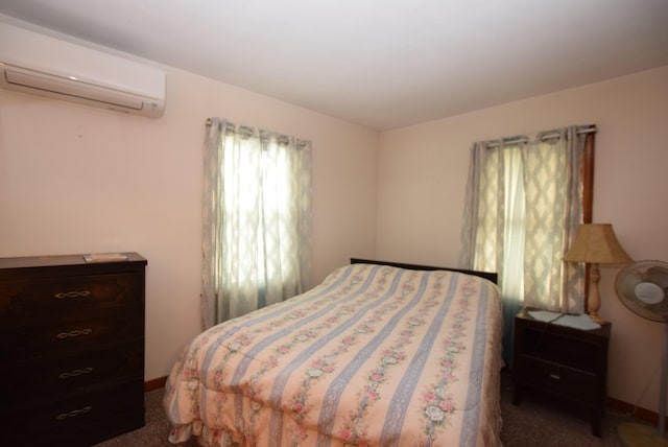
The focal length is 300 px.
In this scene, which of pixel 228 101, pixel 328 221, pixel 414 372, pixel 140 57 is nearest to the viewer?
pixel 414 372

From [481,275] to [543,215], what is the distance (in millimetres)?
688

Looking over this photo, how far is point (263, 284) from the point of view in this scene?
2.63m

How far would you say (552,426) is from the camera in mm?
1914

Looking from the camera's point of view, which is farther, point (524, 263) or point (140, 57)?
point (524, 263)

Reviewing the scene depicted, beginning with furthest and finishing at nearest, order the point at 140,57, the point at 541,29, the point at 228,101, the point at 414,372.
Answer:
the point at 228,101
the point at 140,57
the point at 541,29
the point at 414,372

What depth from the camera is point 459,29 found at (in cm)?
165

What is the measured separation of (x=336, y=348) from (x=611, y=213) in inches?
89.1

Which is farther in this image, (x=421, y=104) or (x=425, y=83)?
(x=421, y=104)

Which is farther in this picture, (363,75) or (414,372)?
(363,75)

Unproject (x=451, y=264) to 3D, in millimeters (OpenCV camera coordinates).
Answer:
(1203, 422, 3045)

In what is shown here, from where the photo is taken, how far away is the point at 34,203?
1.75 m

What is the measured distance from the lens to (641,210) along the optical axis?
208 cm

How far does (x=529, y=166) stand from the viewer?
2.51 meters

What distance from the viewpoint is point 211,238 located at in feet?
7.65

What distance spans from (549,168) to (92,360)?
11.2ft

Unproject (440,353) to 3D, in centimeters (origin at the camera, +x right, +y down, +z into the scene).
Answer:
(52, 63, 144)

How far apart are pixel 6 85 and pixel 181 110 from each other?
886 mm

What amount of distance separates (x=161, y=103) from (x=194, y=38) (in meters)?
0.46

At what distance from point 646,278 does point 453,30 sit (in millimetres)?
1885

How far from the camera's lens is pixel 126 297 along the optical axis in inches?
67.5

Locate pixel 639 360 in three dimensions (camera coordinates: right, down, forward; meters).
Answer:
(2.14, 0.96, 2.08)

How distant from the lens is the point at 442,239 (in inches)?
123
